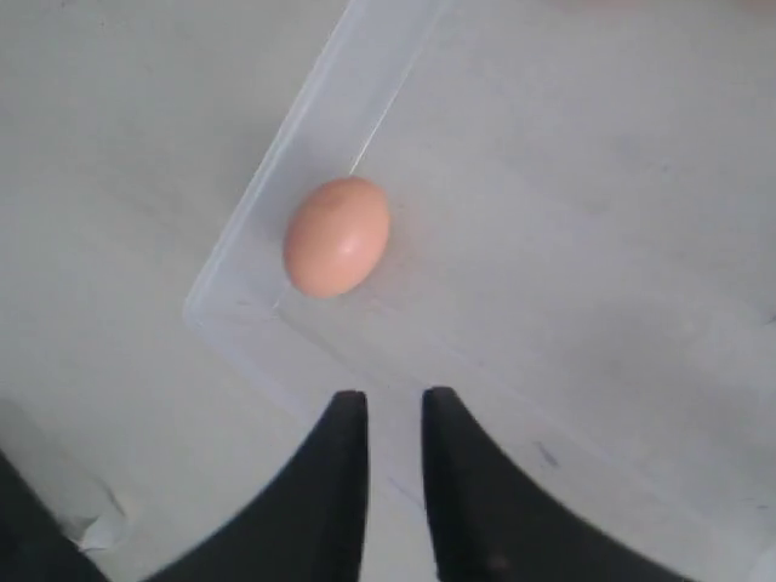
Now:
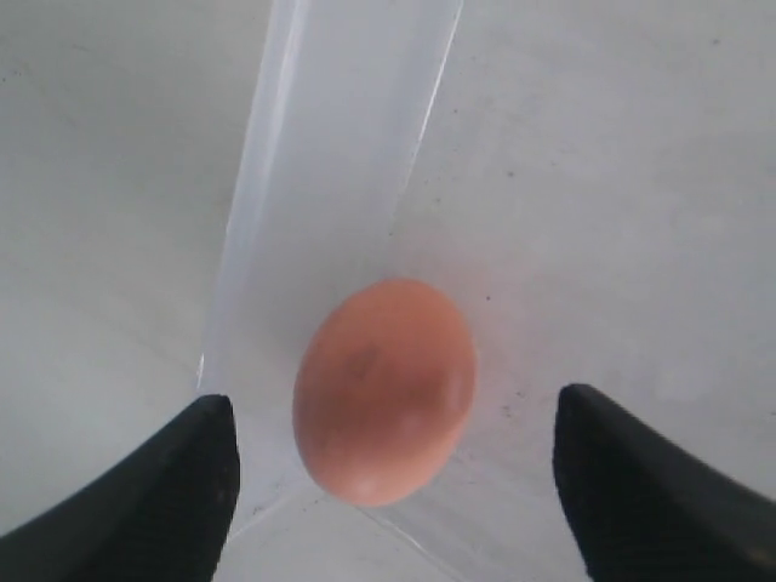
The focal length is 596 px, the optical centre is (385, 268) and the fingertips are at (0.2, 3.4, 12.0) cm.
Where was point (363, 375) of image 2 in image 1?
[333, 209]
